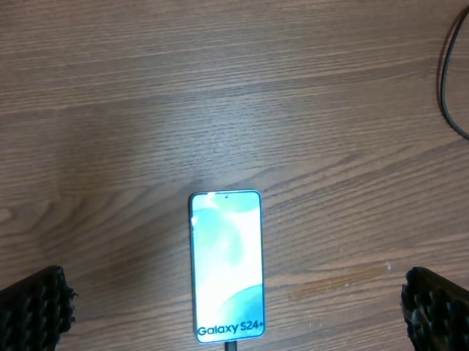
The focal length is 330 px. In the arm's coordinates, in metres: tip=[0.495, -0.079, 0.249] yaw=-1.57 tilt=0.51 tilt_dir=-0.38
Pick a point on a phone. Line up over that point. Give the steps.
Phone: pixel (225, 214)
Spot straight below the gripper: (177, 206)
Gap right in the image ~ 0.049 m
Gap up in the image ~ -0.009 m
Image right, in the arm's axes = (cos(yaw), sin(yaw)) = (cos(-1.57), sin(-1.57)) = (0.001, -1.000)
Image up, in the arm's axes = (-sin(yaw), cos(yaw)) = (1.000, 0.001)
Move = gap right * image right + gap up * image up = 0.049 * (0.001, -1.000) + (-0.009) * (1.000, 0.001) = (-0.009, -0.049) m
Target = tip + move = (0.495, -0.079) + (-0.009, -0.049) = (0.486, -0.128) m
Distance to move = sqrt((-0.009)**2 + (-0.049)**2) = 0.050 m
Lined up before the move (within 0.02 m)? 0.050 >= 0.02, so no
